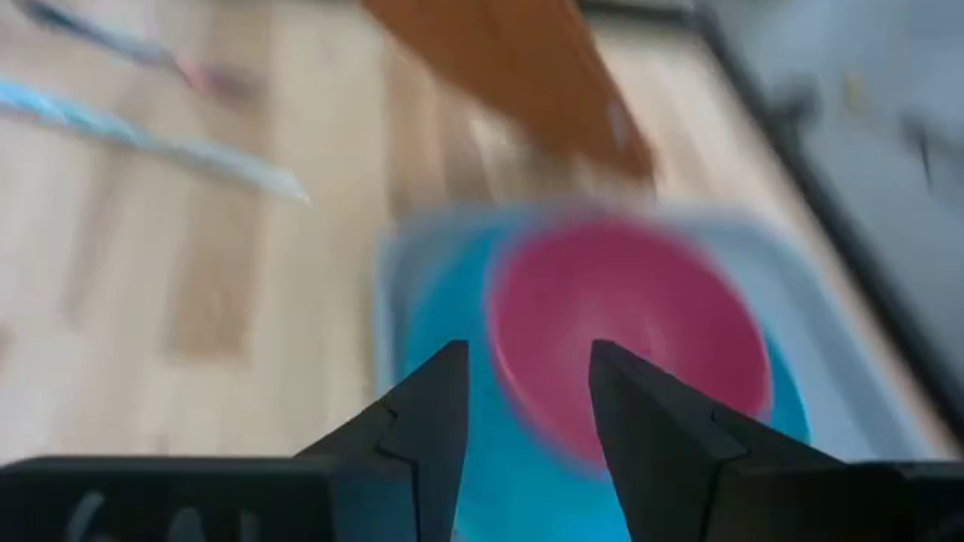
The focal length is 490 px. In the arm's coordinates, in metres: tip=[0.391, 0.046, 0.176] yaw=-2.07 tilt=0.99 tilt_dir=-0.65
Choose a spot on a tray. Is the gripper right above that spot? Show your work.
Tray: at (862, 426)
Going straight down, the gripper lands at: (422, 505)
Error right in the picture: about 0.311 m
Error up in the picture: about 0.064 m
Picture right, in the arm's axes = (cos(yaw), sin(yaw)) = (cos(-2.07), sin(-2.07)) = (-0.479, -0.878)
Picture up, in the arm's axes = (-sin(yaw), cos(yaw)) = (0.878, -0.479)
Move = error right * picture right + error up * picture up = 0.311 * (-0.479, -0.878) + 0.064 * (0.878, -0.479) = (-0.093, -0.304) m
New position = tip + move = (0.391, 0.046) + (-0.093, -0.304) = (0.298, -0.258) m
Length of the move = sqrt((-0.093)^2 + (-0.304)^2) = 0.318 m
Lined up (within 0.02 m)? 0.318 >= 0.02, so no
